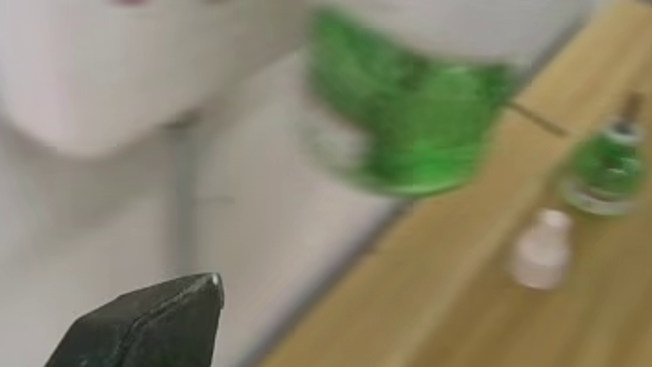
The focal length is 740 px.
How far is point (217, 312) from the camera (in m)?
0.099
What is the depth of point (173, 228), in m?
0.226
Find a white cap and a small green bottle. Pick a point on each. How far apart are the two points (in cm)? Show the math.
White cap: at (543, 249), depth ≈ 37.4 cm
Small green bottle: at (604, 175), depth ≈ 41.8 cm
Difference across the image ≈ 5.9 cm
Depth difference = 41.8 - 37.4 = 4.4 cm
Total distance = √(difference across the image² + depth difference²) = √(5.9² + 4.4²) = 7.4 cm
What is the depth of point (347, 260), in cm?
38.7
